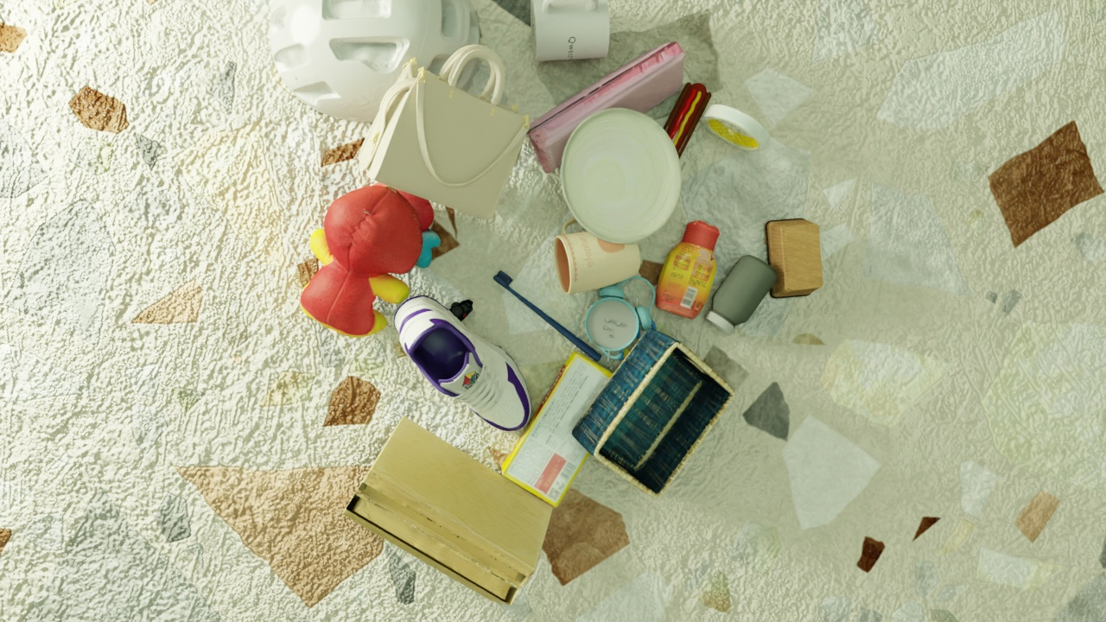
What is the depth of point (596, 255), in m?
1.05
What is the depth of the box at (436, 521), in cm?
105.8
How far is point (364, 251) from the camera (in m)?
0.97
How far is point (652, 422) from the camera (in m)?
1.04
